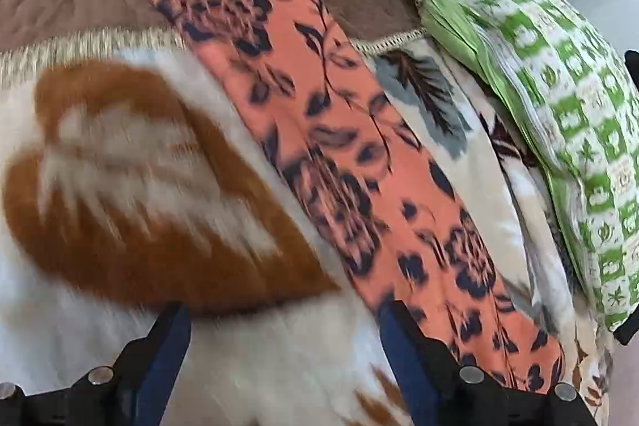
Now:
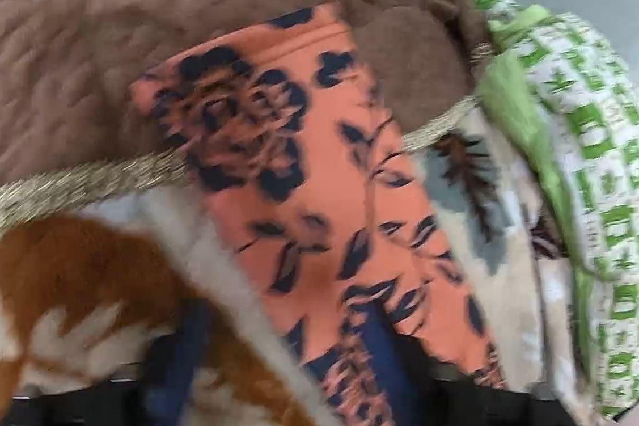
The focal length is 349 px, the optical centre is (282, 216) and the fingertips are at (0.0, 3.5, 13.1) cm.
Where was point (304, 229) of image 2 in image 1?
[272, 78]
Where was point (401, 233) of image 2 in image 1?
[357, 101]
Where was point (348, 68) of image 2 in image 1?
out of view
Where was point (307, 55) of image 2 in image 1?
out of view
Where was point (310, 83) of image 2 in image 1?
out of view
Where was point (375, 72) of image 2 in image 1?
out of view
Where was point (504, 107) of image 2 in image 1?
[446, 29]
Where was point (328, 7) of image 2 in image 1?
out of view
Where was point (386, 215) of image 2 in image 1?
[341, 84]
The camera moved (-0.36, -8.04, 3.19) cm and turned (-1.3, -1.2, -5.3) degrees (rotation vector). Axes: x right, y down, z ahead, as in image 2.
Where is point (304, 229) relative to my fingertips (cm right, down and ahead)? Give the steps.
Match in image 1: (272, 78)
Lens distortion: small
Without the rotation = (272, 78) rotated by (1.3, 1.2, 5.3) degrees = (293, 69)
Shift in y = 69 - 229 = -160 px
Pixels from centre = 69 - 216 = -147 px
Depth = (focal length × move down - pixels from centre × move ahead) / shift = (349 × (-8.04) - (-147) × 3.19) / (-160) = (-2805.96 - (-468.93)) / (-160) = -2337.03 / (-160) = 14.6 cm
Right of the camera = (x - centre x) × depth / focal length = (304 - 282) × 14.6 / 349 = 0.9 cm
Down from the camera = (y - centre y) × depth / focal length = (229 - 216) × 14.6 / 349 = 0.5 cm
From the fingertips = (right, down, depth) - fingertips = (0.9, 0.5, 14.6) - (0.0, 3.5, 13.1) = (0.9, -3.0, 1.5) cm
Between the fingers? no
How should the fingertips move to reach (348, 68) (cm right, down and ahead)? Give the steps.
Match in image 1: out of view, so can't triangulate
Depth ≈ 16.3 cm
Right of the camera ≈ 3.4 cm
Down from the camera ≈ -7.5 cm
From the fingertips = (right, down, depth) - fingertips = (3.4, -7.5, 16.3) - (0.0, 3.5, 13.1) = (3.4, -11.0, 3.2) cm
Between the fingers? no
